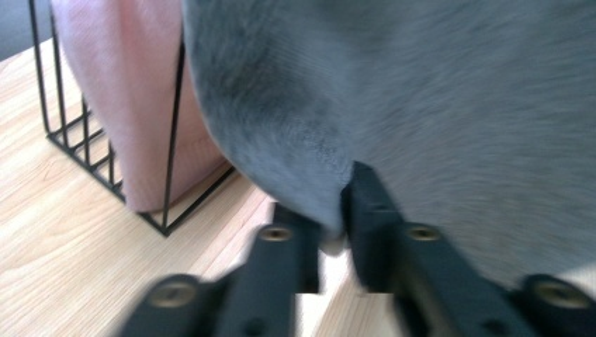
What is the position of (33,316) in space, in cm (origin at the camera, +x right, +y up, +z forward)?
(-17.0, -9.5, 19.4)

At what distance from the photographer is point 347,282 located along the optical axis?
21.4cm

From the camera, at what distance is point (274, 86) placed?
0.304ft

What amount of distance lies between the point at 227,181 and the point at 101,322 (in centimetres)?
12.7

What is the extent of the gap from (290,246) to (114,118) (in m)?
0.142

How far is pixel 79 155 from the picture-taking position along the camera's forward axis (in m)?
0.268

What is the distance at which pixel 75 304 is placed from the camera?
0.199 m

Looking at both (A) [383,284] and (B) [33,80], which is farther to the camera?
(B) [33,80]

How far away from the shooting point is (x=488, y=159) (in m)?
0.118

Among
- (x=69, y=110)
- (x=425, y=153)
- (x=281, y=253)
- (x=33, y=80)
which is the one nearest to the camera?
(x=281, y=253)

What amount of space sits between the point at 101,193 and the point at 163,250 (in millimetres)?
78

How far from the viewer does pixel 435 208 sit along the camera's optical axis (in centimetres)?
13.6

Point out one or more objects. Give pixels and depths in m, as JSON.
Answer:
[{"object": "grey cloth", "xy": [420, 106], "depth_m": 0.120}]

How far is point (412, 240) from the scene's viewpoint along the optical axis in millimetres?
68

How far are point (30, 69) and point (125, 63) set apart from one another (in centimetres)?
29.5

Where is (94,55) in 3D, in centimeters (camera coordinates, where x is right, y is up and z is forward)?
(-9.1, 5.1, 13.5)

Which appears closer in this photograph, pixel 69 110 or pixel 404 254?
pixel 404 254

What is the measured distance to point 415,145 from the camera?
0.420 feet
